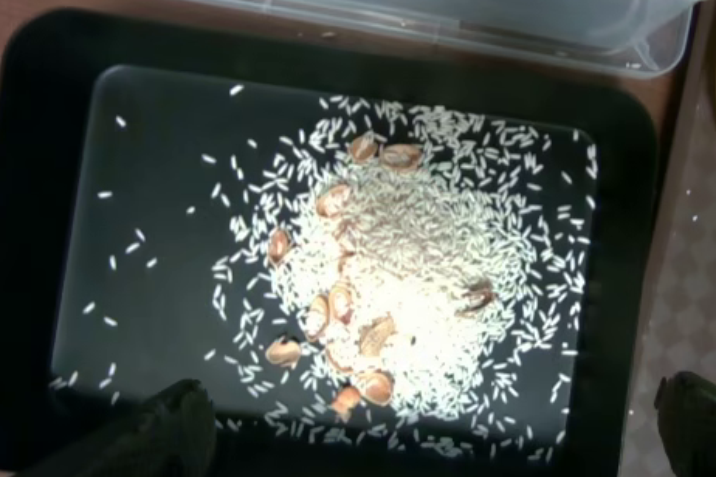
Q: Fingertips to the black tray @ 13,423: how far (centimetres)?
A: Close to 22.2 cm.
